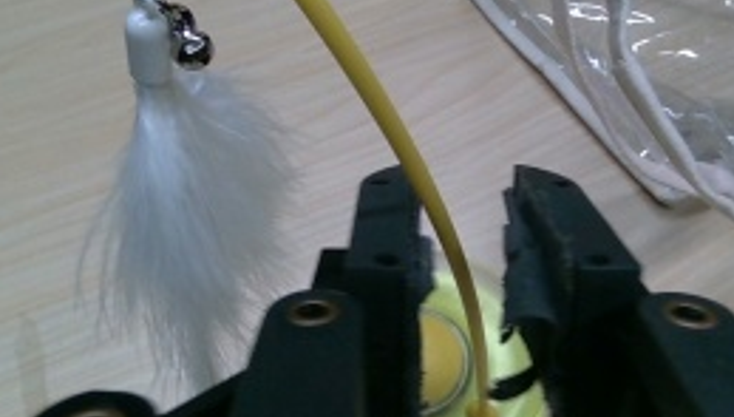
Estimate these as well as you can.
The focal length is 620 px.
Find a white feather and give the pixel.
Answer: (185, 217)
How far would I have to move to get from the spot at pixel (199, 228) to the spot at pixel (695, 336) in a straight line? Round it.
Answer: 9 centimetres
